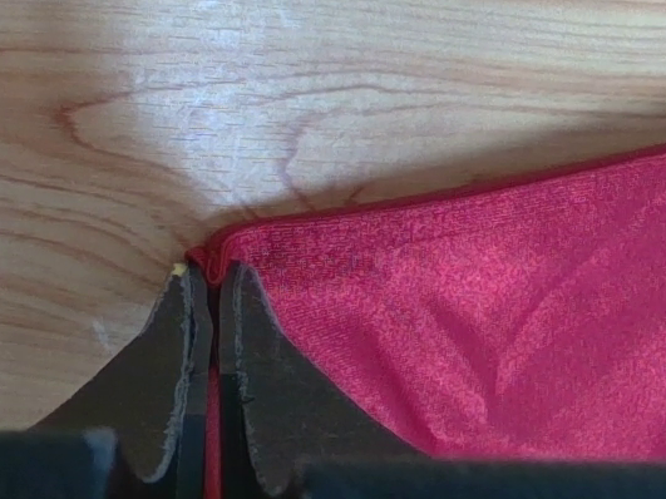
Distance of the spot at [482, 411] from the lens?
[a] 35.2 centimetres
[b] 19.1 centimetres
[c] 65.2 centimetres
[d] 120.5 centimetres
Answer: b
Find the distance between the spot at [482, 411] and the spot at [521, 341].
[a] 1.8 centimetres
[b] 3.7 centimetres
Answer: a
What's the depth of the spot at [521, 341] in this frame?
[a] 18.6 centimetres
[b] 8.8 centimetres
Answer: a
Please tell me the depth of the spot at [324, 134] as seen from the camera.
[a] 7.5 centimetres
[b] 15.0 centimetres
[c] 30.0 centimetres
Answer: b
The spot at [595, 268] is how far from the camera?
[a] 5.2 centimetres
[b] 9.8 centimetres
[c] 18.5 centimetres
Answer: c
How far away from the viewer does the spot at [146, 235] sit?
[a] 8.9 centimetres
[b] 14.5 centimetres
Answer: b
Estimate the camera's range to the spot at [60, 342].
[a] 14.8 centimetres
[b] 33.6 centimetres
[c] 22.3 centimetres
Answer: a
